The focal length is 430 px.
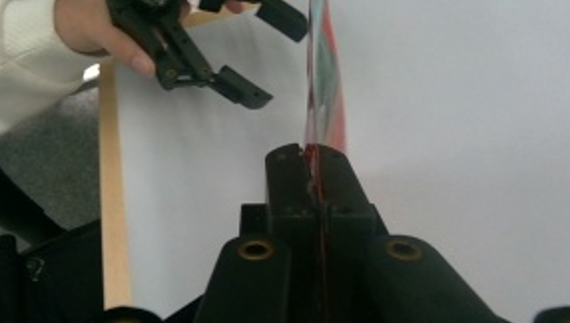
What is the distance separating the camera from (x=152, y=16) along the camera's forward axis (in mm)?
270

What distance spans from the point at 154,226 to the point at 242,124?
0.105 m

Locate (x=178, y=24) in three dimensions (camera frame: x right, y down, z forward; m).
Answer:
(-0.069, -0.088, 0.276)

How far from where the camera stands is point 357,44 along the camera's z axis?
0.358 metres

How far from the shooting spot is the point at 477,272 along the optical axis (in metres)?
0.276

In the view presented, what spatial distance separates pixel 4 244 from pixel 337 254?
0.489m

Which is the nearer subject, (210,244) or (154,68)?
(154,68)

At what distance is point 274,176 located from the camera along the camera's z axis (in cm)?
10.0

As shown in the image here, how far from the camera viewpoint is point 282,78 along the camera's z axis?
1.179 feet

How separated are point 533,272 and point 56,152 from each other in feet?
4.007

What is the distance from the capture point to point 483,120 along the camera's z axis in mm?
312

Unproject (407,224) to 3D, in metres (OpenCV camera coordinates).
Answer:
(0.082, 0.042, 0.295)

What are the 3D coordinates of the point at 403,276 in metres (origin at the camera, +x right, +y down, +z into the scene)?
(0.018, 0.017, 0.066)

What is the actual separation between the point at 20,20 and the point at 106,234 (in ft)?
0.571

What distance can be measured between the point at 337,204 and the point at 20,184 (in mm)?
1328

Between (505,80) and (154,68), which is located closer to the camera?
(154,68)

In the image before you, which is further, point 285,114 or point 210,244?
point 285,114

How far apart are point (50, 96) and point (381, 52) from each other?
11.07 inches

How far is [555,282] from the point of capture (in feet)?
0.872

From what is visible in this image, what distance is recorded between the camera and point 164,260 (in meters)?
0.318

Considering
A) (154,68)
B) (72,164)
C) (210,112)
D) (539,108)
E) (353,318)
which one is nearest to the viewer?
(353,318)

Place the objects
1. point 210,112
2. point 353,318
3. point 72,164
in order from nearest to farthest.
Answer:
1. point 353,318
2. point 210,112
3. point 72,164

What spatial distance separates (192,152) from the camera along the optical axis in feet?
1.141
